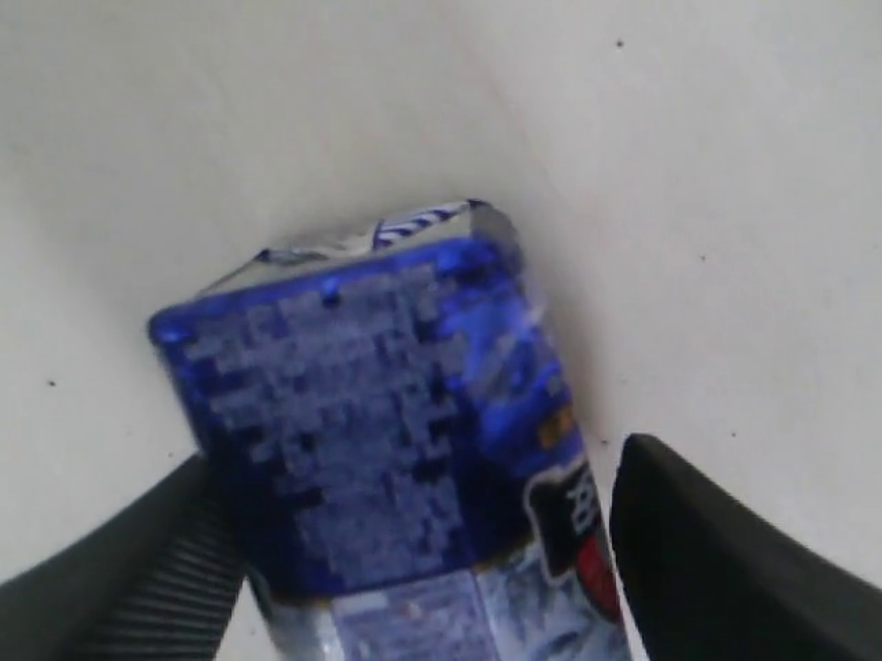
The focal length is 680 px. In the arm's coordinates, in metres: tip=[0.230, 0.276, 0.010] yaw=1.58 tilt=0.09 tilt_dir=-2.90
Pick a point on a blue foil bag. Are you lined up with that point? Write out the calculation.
Blue foil bag: at (368, 375)
Going straight down, the gripper lands at: (435, 482)
Error right in the picture ≈ -0.008 m
Error up in the picture ≈ 0.034 m
Picture right, in the arm's axes = (cos(yaw), sin(yaw)) = (cos(1.58), sin(1.58)) = (-0.009, 1.000)
Picture up, in the arm's axes = (-sin(yaw), cos(yaw)) = (-1.000, -0.009)
Move = error right × picture right + error up × picture up = -0.008 × (-0.009, 1.000) + 0.034 × (-1.000, -0.009) = (-0.034, -0.008) m
New position = tip + move = (0.230, 0.276) + (-0.034, -0.008) = (0.196, 0.268) m
Length of the move = √((-0.034)² + (-0.008)²) = 0.035 m
Lined up (within 0.02 m)? 0.035 ≥ 0.02, so no
